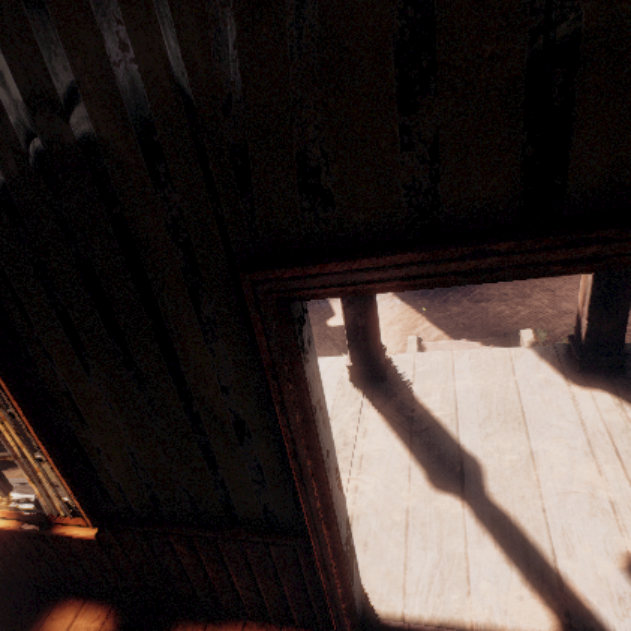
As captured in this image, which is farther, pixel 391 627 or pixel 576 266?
pixel 391 627

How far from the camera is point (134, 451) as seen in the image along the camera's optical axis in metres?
2.30

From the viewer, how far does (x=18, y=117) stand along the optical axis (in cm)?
159

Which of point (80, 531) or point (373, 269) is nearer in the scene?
point (373, 269)

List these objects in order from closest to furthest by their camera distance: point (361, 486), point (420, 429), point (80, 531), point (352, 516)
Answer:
1. point (80, 531)
2. point (352, 516)
3. point (361, 486)
4. point (420, 429)

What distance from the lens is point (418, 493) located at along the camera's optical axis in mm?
3535

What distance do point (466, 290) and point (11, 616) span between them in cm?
773

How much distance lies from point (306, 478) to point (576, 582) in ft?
6.23

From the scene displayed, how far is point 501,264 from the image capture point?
1.47 meters

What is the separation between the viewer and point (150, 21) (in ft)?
4.61

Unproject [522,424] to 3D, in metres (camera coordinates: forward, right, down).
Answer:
(4.04, 1.64, 0.91)

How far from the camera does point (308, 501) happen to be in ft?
6.87

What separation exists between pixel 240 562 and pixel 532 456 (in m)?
2.37

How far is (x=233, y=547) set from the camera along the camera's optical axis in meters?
2.46

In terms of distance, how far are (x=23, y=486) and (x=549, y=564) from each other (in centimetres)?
335

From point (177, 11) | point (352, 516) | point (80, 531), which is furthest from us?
point (352, 516)

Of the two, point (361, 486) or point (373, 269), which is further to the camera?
point (361, 486)

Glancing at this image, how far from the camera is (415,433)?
13.5 ft

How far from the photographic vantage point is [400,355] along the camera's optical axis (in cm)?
529

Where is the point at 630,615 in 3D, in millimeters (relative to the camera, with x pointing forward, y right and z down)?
(2605, 1656, 1608)

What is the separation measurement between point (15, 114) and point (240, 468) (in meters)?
1.67

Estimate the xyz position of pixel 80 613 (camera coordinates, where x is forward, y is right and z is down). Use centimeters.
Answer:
(296, -165, 211)

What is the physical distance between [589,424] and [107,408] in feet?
11.7
